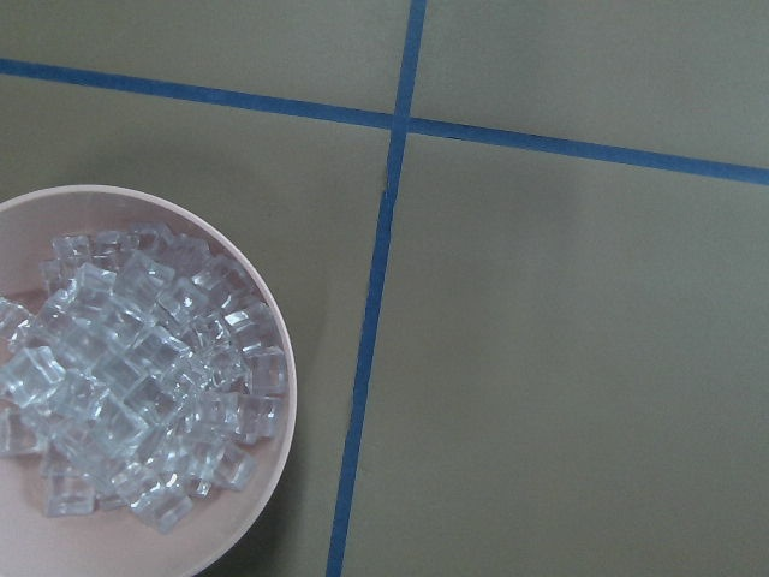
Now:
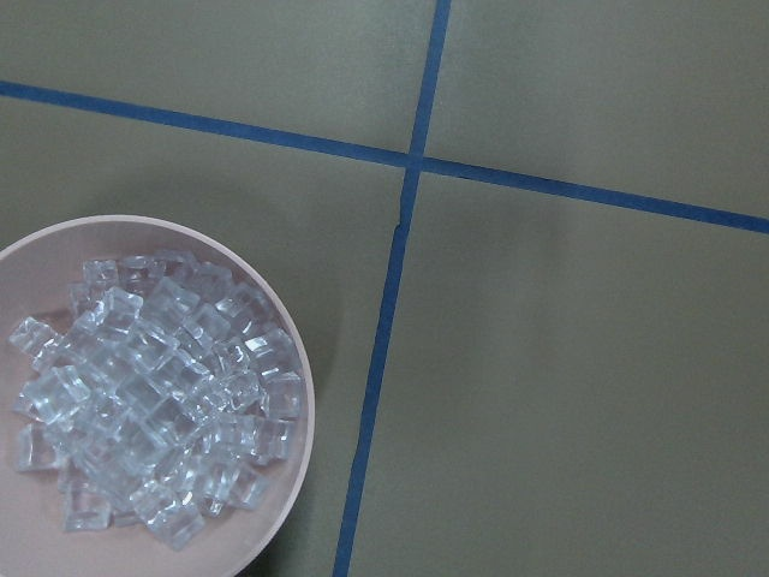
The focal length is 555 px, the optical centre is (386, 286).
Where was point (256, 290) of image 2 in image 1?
[233, 261]
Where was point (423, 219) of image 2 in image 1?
[412, 183]
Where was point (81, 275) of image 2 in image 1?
[52, 252]
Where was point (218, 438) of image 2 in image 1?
[198, 417]
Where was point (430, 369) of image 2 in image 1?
[424, 341]
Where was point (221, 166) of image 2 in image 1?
[198, 135]
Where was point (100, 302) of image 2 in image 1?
[72, 279]
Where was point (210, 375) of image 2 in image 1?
[190, 352]
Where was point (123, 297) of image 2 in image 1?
[95, 273]
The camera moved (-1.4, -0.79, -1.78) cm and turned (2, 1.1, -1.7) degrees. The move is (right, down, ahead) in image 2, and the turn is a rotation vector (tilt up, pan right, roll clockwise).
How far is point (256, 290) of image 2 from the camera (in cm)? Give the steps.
Same point in image 1: (233, 261)
Lens distortion: small
Corrected for the turn = (233, 261) rotated by (-2, -1.1, 1.7) degrees = (222, 276)
Disparity in x = 222 − 256 = -34 px
Pixels from centre = 222 − 386 = -164 px
Depth = (focal length × move right − pixels from centre × move ahead) ÷ disparity = (555 × (-1.4) − (-164) × (-1.78)) ÷ (-34) = (-777 − 291.92) ÷ (-34) = -1068.92 ÷ (-34) = 31.4 cm
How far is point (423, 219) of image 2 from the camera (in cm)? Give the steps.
Same point in image 1: (412, 183)
Lens distortion: small
Corrected for the turn = (412, 183) rotated by (-2, -1.1, 1.7) degrees = (404, 204)
Disparity in x = 404 − 423 = -19 px
Pixels from centre = 404 − 386 = 18 px
Depth = (focal length × move right − pixels from centre × move ahead) ÷ disparity = (555 × (-1.4) − 18 × (-1.78)) ÷ (-19) = (-777 − (-32.04)) ÷ (-19) = -744.96 ÷ (-19) = 39.2 cm
